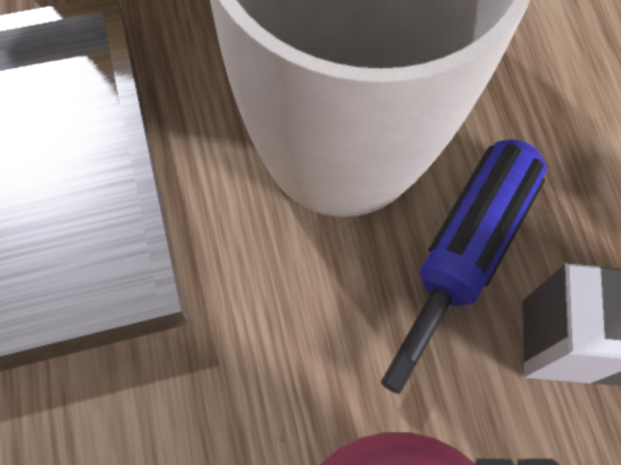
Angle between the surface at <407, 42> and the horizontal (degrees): 81
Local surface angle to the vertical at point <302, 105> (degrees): 2
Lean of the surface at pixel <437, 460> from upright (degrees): 39
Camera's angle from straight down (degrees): 20
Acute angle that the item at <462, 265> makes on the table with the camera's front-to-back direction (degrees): 28
